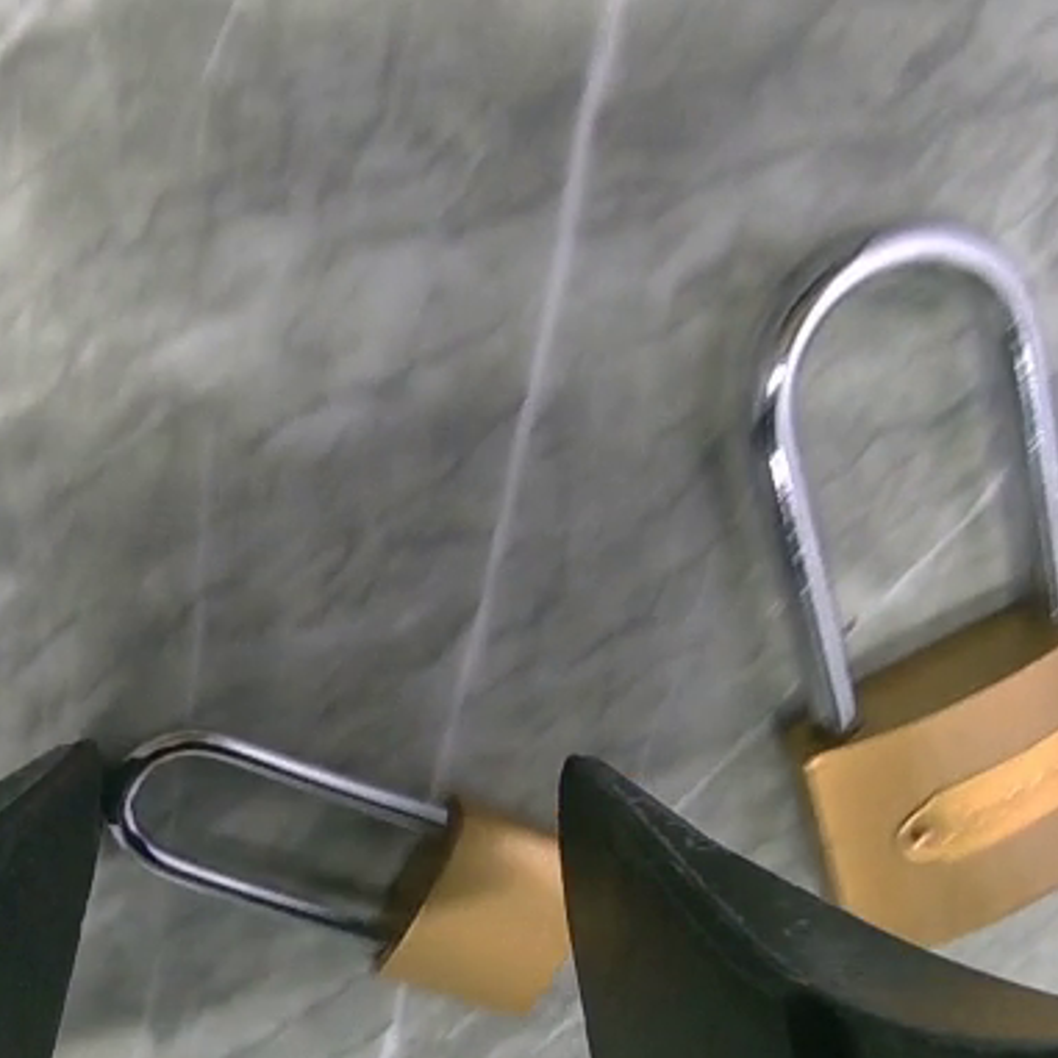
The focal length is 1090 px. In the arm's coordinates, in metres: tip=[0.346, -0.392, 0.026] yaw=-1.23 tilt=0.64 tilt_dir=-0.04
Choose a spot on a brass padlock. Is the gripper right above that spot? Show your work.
Brass padlock: at (964, 776)
Where the gripper would land: (311, 744)
Offset right in the image ~ 0.101 m
Offset up in the image ~ -0.008 m
Image right, in the arm's axes = (cos(yaw), sin(yaw)) = (cos(-1.23), sin(-1.23)) = (0.334, -0.942)
Image up, in the arm's axes = (-sin(yaw), cos(yaw)) = (0.942, 0.334)
Move = offset right * image right + offset up * image up = 0.101 * (0.334, -0.942) + (-0.008) * (0.942, 0.334) = (0.026, -0.098) m
Target = tip + move = (0.346, -0.392) + (0.026, -0.098) = (0.372, -0.490) m
Length of the move = sqrt(0.026**2 + (-0.098)**2) = 0.101 m
Lined up (within 0.02 m)? 0.101 >= 0.02, so no
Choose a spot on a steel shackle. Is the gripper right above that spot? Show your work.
Steel shackle: at (945, 248)
Where the gripper would land: (311, 744)
Offset right in the image ~ 0.088 m
Offset up in the image ~ 0.071 m
Image right, in the arm's axes = (cos(yaw), sin(yaw)) = (cos(-1.23), sin(-1.23)) = (0.334, -0.942)
Image up, in the arm's axes = (-sin(yaw), cos(yaw)) = (0.942, 0.334)
Move = offset right * image right + offset up * image up = 0.088 * (0.334, -0.942) + 0.071 * (0.942, 0.334) = (0.096, -0.059) m
Target = tip + move = (0.346, -0.392) + (0.096, -0.059) = (0.442, -0.451) m
Length of the move = sqrt(0.096**2 + (-0.059)**2) = 0.113 m
Lined up (within 0.02 m)? 0.113 >= 0.02, so no
